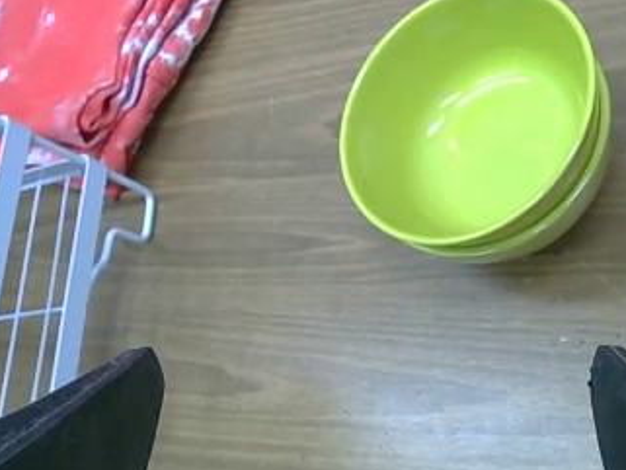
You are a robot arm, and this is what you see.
Operator: How far does the camera sit from the spot at pixel [168, 316], in centimeters? Just the number.
Robot: 46.1
Operator: Which object lies further away from the lens, the spot at pixel [277, 389] or the spot at pixel [41, 16]?
Robot: spot at pixel [41, 16]
Operator: Distance from the spot at pixel [277, 389] to the spot at pixel [394, 41], in centimeters? Just the number.
Robot: 18.5
Operator: Work out how far the spot at pixel [449, 449] is from the camera's viewpoint. (Unit: centimeters) Just the number.
Robot: 33.8
Operator: What's nearer the camera in this picture, the spot at pixel [394, 379] or the spot at pixel [238, 195]?
Robot: spot at pixel [394, 379]
Operator: Quick one: depth of the spot at pixel [394, 41], in centimeters? Just the number.
Robot: 33.5
Operator: how far is the spot at pixel [238, 195] from the spot at pixel [41, 16] in real life
(Unit: centimeters) Just the number.
Robot: 22.2
